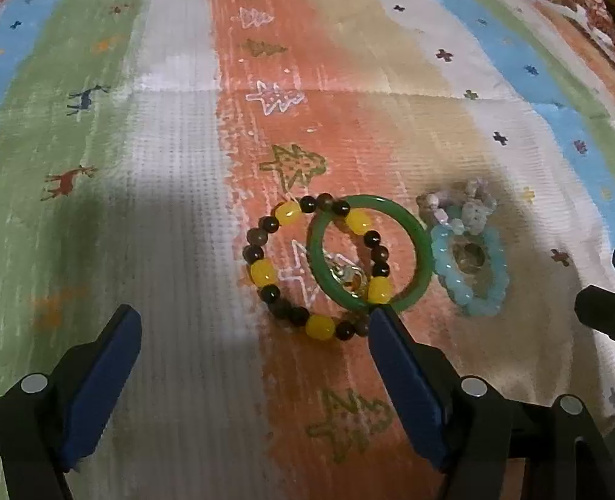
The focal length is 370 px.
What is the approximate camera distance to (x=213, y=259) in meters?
0.189

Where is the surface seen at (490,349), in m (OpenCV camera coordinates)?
(0.109, 0.059, 0.196)

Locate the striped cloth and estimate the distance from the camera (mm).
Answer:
(157, 119), 226 mm

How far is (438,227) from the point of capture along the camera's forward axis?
0.225 metres

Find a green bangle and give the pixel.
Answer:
[419, 251]

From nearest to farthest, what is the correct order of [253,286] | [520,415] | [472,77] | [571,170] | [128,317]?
1. [520,415]
2. [128,317]
3. [253,286]
4. [571,170]
5. [472,77]

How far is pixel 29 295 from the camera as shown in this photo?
0.155 m

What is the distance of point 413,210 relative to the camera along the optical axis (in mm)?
231

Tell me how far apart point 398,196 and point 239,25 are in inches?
8.73

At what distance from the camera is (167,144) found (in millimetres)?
218

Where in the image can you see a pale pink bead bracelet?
(458, 201)

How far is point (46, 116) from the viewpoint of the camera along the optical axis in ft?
0.691

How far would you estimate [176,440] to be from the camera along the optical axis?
0.143 metres

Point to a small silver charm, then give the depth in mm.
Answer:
[347,275], 201 mm

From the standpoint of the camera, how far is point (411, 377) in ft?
0.283

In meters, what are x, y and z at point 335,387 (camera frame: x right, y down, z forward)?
(0.015, 0.066, 0.171)

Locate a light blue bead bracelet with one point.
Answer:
(487, 296)

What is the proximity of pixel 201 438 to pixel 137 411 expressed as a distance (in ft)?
0.103

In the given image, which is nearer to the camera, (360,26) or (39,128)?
(39,128)

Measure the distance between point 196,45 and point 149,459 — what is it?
30.2cm

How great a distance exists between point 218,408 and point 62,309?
0.304ft

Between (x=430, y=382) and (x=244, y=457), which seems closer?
(x=430, y=382)
